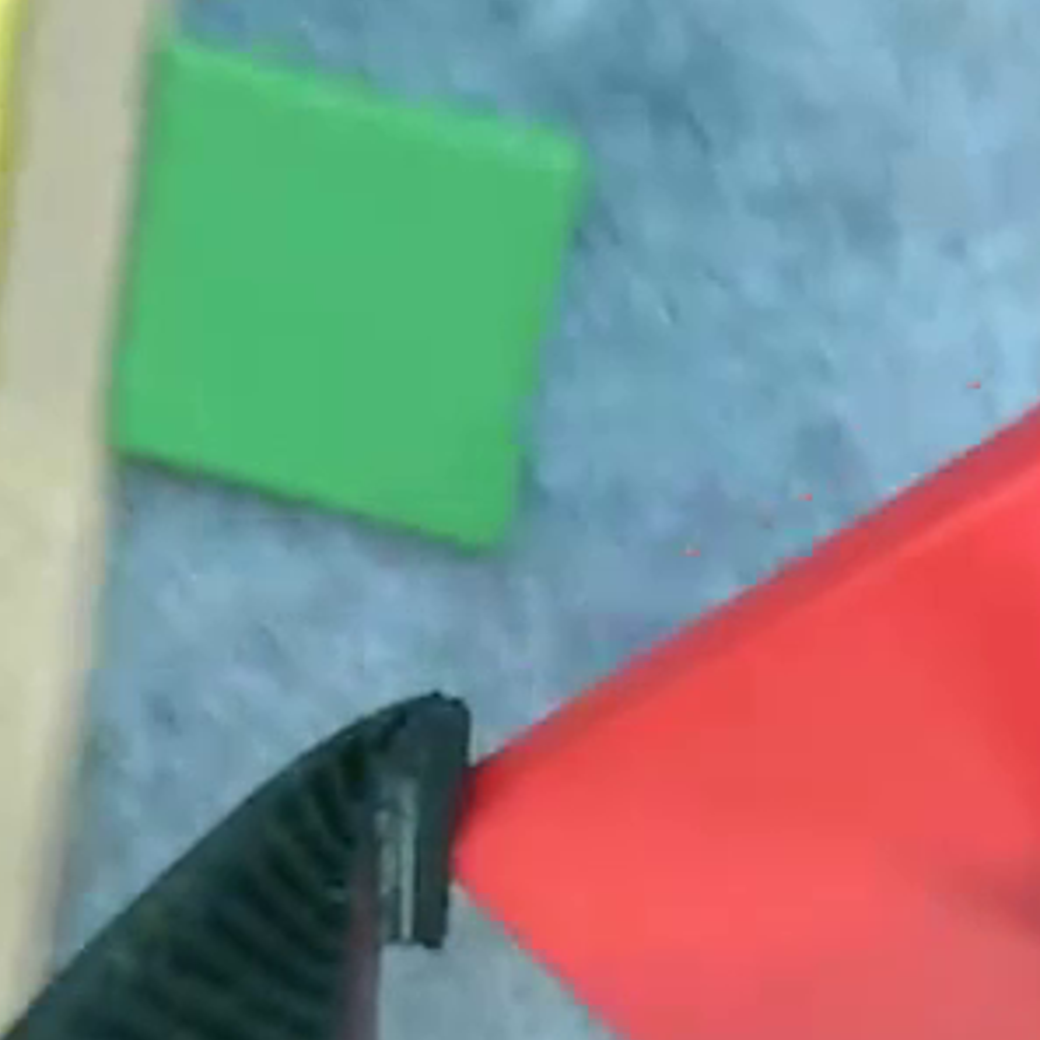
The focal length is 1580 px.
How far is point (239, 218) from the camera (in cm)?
12.9
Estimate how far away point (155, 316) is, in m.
0.131
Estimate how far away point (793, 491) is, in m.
0.143
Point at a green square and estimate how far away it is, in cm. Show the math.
Pixel: (344, 253)
Edges: (135, 246), (536, 345)
Apparent size = √((536 − 135)² + (345 − 246)²) = 413 px
Physical size ≈ 3.4 cm
Distance = focal length × physical size / apparent size = 1580 × 3.4 / 413 = 13.0 cm
